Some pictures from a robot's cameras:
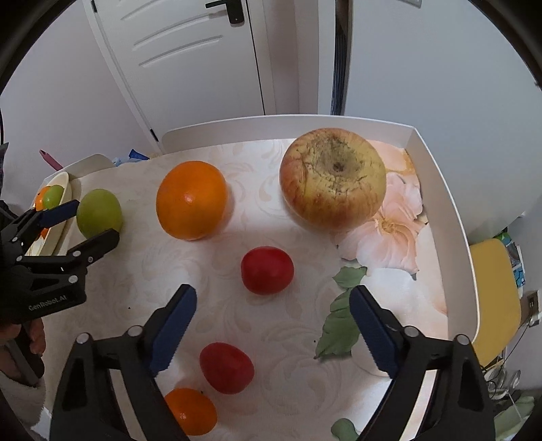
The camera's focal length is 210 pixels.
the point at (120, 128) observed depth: 34.0 inches.
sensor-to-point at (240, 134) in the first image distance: 7.5 inches.
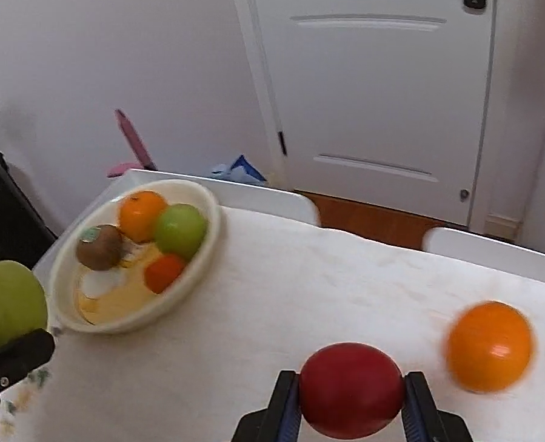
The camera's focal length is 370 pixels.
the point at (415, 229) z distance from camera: 52.0 inches.
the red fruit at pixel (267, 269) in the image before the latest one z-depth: 4.8 inches.
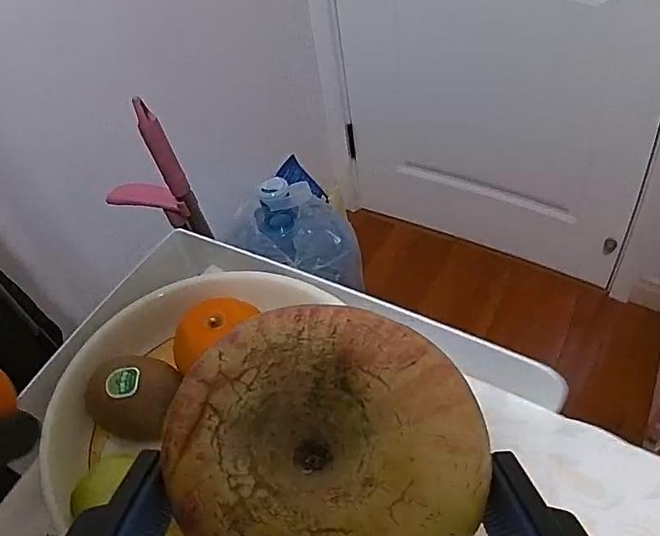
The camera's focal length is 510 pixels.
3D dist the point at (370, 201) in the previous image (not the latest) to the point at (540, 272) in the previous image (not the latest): 49.0 inches.
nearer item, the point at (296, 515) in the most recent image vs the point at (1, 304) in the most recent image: The point at (296, 515) in the most recent image.
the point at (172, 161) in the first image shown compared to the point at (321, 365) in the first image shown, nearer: The point at (321, 365) in the first image shown.
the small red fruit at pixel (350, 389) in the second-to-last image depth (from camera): 3.8 inches.
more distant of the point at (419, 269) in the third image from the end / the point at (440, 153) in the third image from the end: The point at (440, 153) in the third image from the end.
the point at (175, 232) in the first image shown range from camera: 5.4 inches.
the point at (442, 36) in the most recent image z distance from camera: 39.8 inches.
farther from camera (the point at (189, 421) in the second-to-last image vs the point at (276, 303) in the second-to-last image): The point at (276, 303) in the second-to-last image.
